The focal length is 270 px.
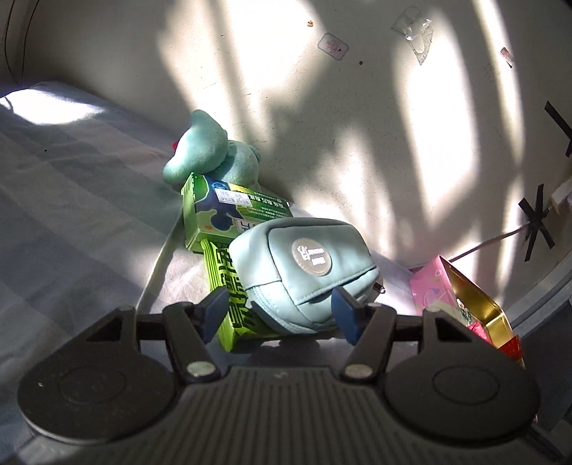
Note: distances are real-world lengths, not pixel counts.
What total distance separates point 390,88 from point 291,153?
16.2cm

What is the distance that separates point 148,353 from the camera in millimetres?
144

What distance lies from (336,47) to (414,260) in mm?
379

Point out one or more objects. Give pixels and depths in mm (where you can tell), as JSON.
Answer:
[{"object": "bright green box", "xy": [229, 290]}, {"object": "teal plush toy", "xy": [211, 150], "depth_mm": 255}, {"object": "pale cloth", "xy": [72, 200], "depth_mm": 185}, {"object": "teal zip pouch", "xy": [304, 265], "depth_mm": 197}]

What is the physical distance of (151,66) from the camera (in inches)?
11.42

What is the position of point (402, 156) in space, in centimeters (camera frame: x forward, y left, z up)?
(33.5, -17.2, 10.4)

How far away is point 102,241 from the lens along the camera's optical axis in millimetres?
181

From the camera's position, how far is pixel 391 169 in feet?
1.15

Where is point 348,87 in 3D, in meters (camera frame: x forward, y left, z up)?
(0.290, -0.086, 0.178)

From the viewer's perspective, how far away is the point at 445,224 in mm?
391

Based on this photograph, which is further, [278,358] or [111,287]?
[278,358]

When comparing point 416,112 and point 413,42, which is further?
point 416,112

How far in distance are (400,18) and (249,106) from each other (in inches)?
9.15

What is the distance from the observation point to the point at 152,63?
287 millimetres

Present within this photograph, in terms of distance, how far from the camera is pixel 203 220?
0.22 metres

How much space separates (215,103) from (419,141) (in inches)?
11.16

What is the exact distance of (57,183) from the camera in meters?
0.18
